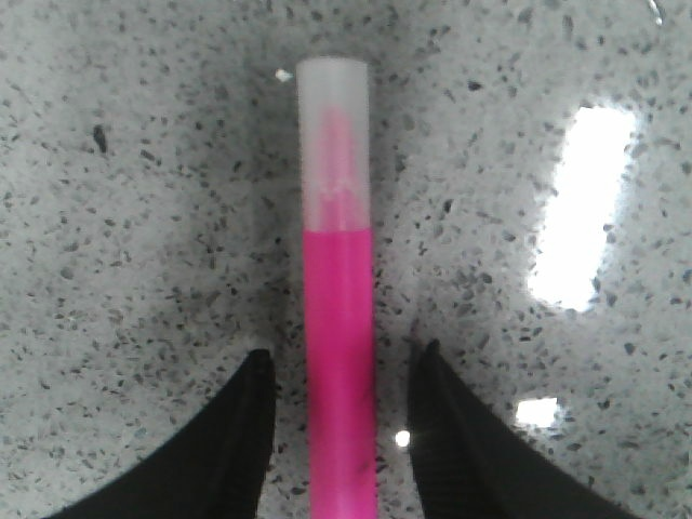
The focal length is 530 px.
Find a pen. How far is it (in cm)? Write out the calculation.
Pixel: (341, 314)
Endpoints: (304, 288), (372, 287)
Apparent size = √((372 − 304)² + (288 − 287)²) = 68 px
Real size ≈ 1.5 cm
Depth = focal length × real size / apparent size = 530 × 1.5 / 68 = 11.7 cm
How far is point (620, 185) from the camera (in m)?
0.114
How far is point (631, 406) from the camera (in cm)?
11.9
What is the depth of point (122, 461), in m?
0.144
